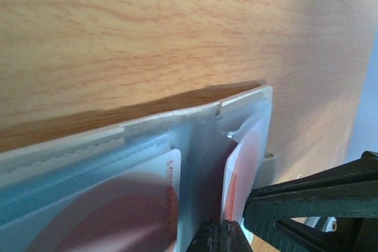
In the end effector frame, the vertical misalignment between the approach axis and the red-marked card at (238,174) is 0.4 centimetres up.
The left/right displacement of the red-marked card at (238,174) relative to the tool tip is 0.8 centimetres to the right.
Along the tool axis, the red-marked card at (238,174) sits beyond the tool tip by 3.2 centimetres.
